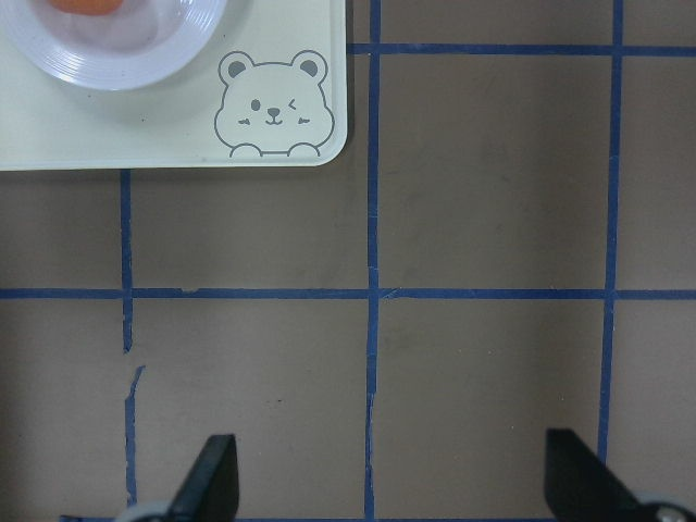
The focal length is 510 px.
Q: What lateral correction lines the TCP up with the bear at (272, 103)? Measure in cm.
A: Left: 8.9 cm.
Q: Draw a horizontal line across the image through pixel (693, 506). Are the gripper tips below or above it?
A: Above.
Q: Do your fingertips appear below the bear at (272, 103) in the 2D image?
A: Yes.
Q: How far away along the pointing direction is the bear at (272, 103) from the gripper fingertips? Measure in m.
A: Approx. 0.352 m.
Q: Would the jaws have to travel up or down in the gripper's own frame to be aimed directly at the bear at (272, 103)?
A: Up.
